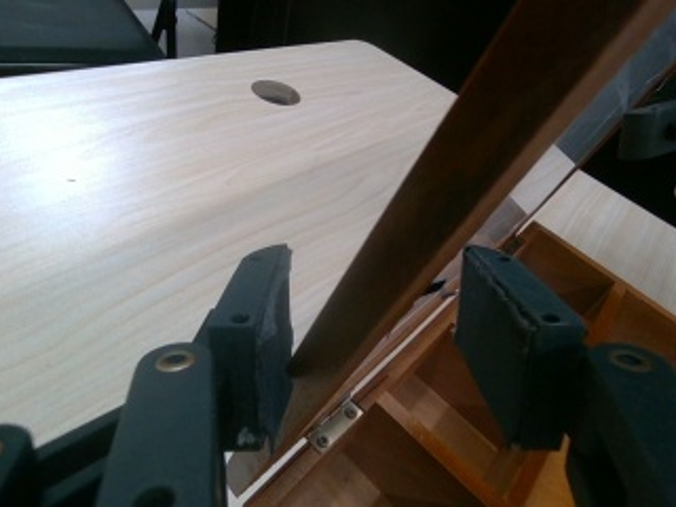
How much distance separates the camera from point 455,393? 25.1 centimetres
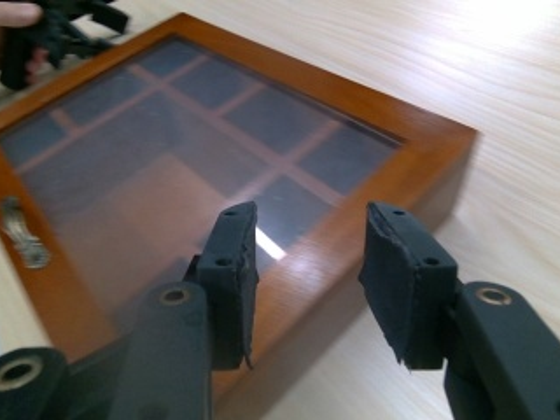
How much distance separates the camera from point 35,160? 24.0 centimetres
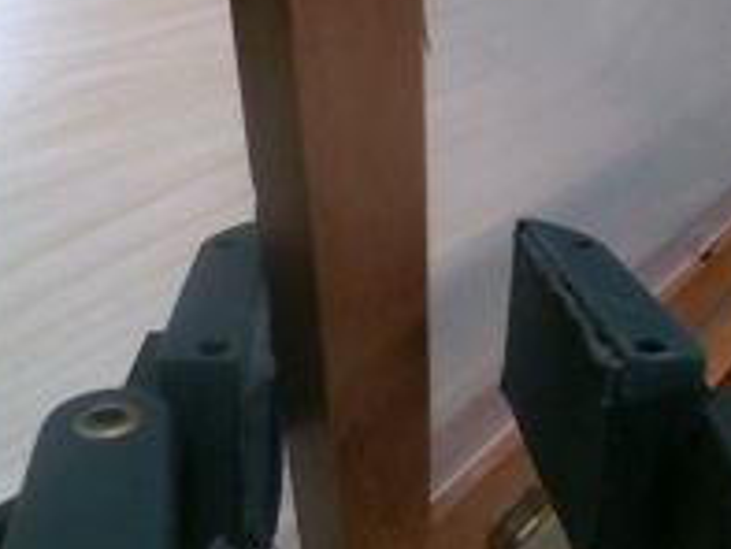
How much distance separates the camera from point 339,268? 7.5 centimetres
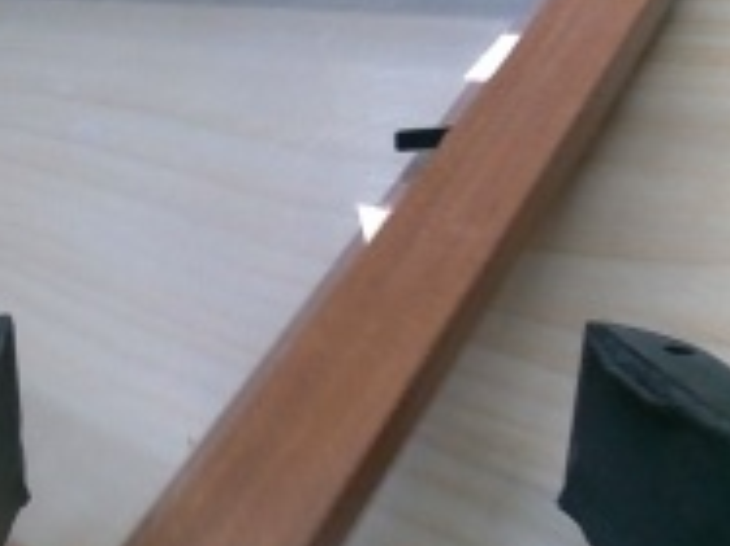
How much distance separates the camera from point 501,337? 15.1 centimetres
